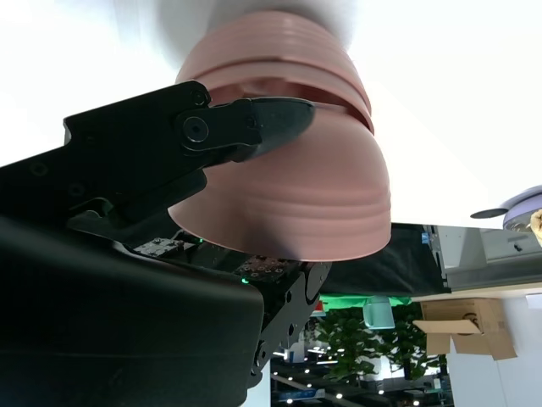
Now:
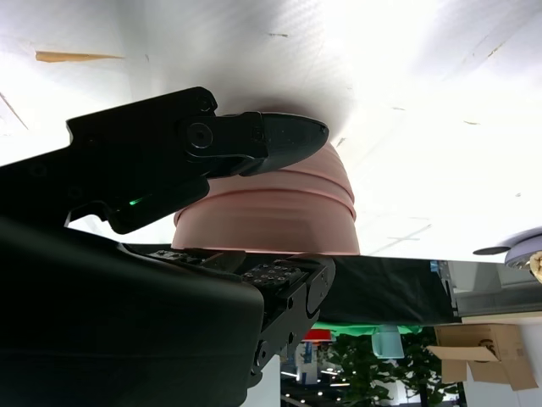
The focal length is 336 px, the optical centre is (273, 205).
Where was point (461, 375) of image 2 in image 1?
[445, 347]
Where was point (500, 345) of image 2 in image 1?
[482, 318]
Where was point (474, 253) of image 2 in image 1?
[472, 216]
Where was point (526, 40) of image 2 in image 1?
out of view
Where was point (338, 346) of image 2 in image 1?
[325, 324]
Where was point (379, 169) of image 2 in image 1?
[388, 106]
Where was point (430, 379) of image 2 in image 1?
[414, 354]
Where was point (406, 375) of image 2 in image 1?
[391, 350]
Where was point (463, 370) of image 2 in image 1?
[447, 343]
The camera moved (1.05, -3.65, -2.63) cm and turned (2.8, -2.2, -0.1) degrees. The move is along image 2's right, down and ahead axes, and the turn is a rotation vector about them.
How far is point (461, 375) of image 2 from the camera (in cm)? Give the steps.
Match in image 1: (445, 347)
Lens distortion: small
Without the rotation = (445, 347) rotated by (-2.8, 2.2, 0.1) degrees = (465, 370)
Disparity in y = 370 - 375 = -5 px, too small to triangulate
Depth by eye ≈ 200.7 cm
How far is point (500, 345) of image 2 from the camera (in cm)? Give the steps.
Match in image 1: (482, 318)
Lens distortion: small
Without the rotation = (482, 318) rotated by (-2.8, 2.2, 0.1) degrees = (504, 340)
Disparity in y = 340 - 345 = -5 px, too small to triangulate
Depth by eye ≈ 173.5 cm
